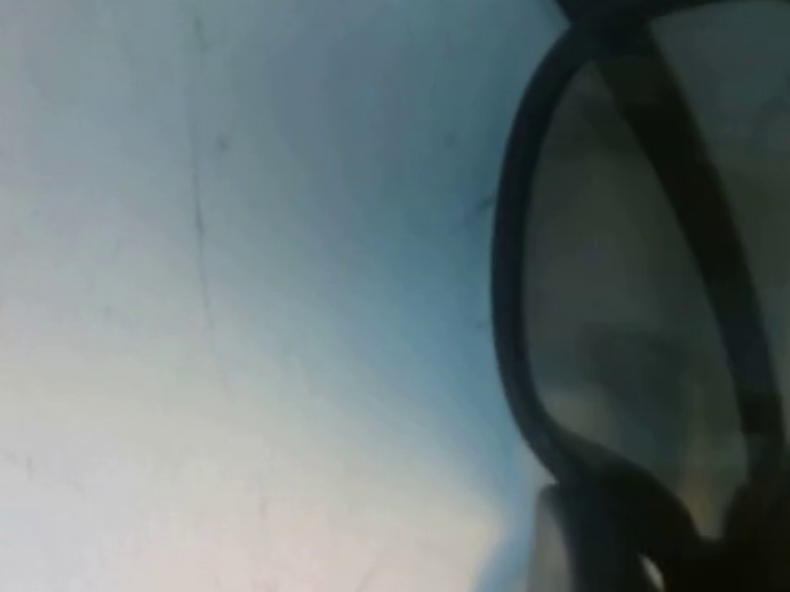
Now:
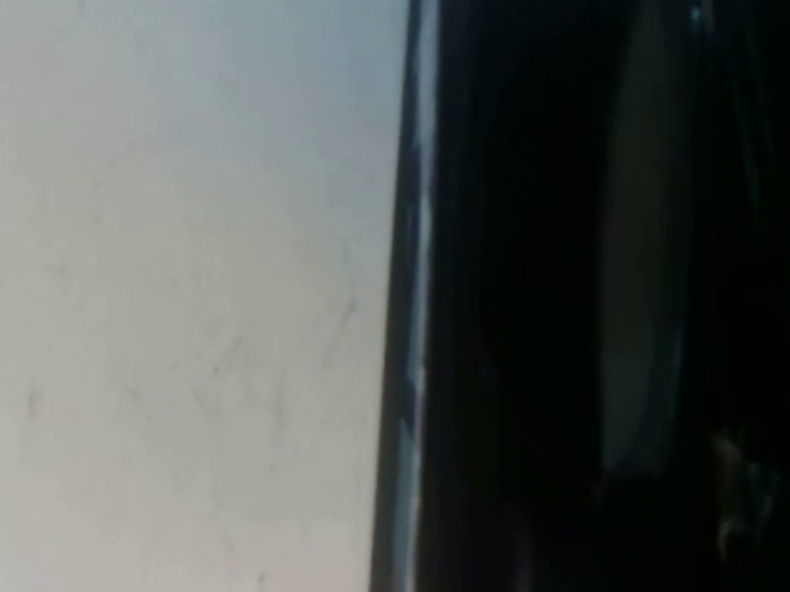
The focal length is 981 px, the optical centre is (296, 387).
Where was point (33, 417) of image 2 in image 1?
out of view
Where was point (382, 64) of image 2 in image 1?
out of view
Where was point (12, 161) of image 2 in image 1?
out of view
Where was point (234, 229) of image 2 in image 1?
out of view
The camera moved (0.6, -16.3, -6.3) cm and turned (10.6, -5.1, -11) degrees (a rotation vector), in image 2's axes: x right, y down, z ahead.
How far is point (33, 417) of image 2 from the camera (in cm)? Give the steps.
Match in image 1: out of view, so can't triangulate
Depth ≈ 15.8 cm
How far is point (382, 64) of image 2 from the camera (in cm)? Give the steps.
Match in image 1: out of view, so can't triangulate
Depth ≈ 14.9 cm
